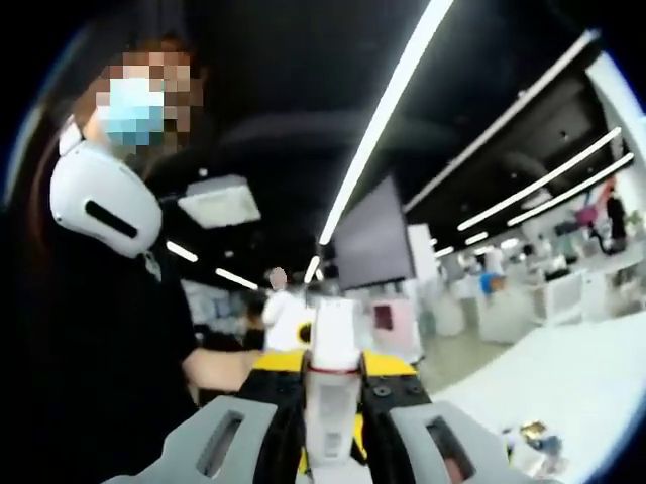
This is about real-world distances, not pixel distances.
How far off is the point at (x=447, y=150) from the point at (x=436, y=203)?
62.8 in
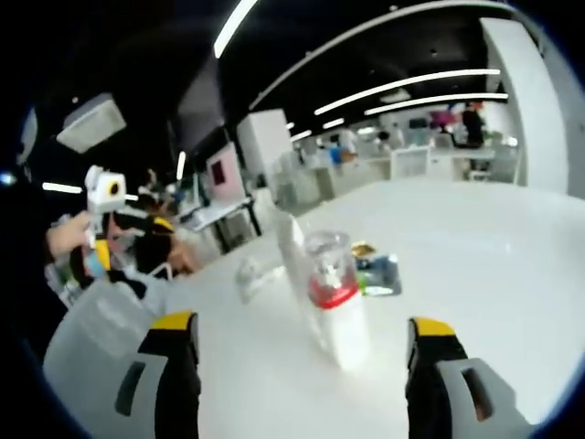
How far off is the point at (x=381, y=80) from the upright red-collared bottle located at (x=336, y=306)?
204.1 in
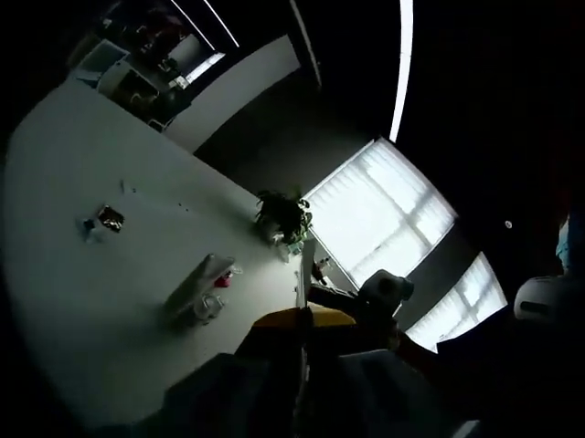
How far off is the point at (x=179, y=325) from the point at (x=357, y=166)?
111.7 in
